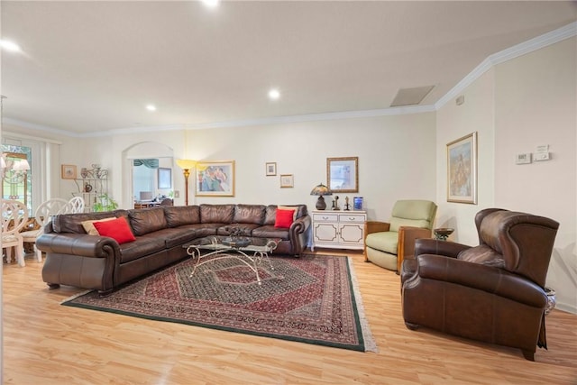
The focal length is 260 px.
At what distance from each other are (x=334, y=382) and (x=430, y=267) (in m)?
1.11

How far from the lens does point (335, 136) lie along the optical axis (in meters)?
5.00

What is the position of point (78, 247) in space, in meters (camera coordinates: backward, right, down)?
(-2.80, -2.27, 0.60)

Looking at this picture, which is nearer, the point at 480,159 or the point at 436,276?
the point at 436,276

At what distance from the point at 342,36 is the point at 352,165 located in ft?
8.79

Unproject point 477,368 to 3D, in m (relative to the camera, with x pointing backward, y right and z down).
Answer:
(-1.78, 1.30, 1.21)

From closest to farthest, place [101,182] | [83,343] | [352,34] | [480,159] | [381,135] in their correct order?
1. [83,343]
2. [352,34]
3. [480,159]
4. [381,135]
5. [101,182]

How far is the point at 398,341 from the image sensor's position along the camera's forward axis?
2.05 meters

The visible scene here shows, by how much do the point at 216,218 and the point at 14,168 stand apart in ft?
11.5

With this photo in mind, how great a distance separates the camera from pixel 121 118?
5250 millimetres

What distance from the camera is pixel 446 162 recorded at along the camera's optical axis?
13.6ft

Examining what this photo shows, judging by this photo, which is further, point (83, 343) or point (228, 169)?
point (228, 169)

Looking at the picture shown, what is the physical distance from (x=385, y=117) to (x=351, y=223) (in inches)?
80.6

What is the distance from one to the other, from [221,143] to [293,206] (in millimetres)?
2183

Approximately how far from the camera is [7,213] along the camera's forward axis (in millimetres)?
3814

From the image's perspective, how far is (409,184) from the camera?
15.3 ft

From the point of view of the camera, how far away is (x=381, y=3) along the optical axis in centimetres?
210

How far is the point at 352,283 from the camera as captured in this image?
317 centimetres

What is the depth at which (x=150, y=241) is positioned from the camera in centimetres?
343

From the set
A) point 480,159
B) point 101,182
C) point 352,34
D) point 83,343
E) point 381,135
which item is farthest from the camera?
point 101,182

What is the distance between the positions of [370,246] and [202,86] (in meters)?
3.38

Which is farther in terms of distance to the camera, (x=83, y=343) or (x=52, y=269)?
(x=52, y=269)

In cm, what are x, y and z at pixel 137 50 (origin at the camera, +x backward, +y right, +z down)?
(-274, -160, -151)
